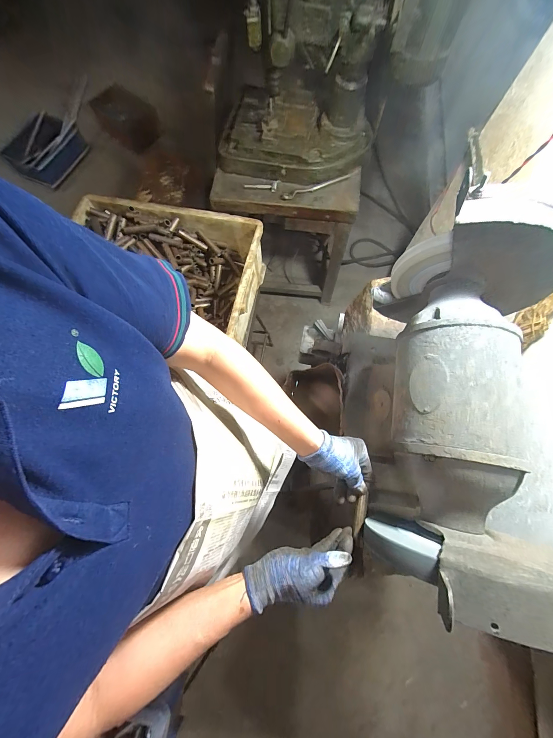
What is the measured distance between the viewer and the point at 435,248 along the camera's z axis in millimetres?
401

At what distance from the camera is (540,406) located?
79.7 cm

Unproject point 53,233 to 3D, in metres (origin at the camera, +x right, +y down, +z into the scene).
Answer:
(-0.145, -0.088, 0.179)

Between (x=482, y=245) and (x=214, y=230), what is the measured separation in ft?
1.957

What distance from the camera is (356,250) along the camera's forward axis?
1.652 metres

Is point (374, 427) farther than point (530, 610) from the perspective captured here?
Yes

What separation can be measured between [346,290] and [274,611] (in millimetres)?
1685

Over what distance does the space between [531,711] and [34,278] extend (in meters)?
1.751

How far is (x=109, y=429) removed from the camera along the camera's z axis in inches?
7.71

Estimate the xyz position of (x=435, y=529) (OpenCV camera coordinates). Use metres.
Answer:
(0.199, 0.200, 0.344)

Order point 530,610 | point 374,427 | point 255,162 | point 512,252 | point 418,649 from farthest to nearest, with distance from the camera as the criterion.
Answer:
point 418,649 > point 255,162 > point 374,427 > point 512,252 > point 530,610

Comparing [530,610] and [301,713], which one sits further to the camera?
[301,713]

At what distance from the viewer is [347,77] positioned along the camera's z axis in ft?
2.631

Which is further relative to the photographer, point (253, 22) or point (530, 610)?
point (253, 22)

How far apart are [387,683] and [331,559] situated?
1.251 m

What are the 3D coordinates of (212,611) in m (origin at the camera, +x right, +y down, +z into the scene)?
(-0.075, 0.286, 0.326)

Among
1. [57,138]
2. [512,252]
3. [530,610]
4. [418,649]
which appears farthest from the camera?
[57,138]

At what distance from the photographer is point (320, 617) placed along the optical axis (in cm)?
117.7

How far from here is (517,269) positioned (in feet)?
1.318

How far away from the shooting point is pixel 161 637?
303 mm

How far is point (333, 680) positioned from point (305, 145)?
6.548 ft

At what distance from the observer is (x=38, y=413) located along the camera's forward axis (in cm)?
15.5

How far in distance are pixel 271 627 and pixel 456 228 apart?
156.4cm
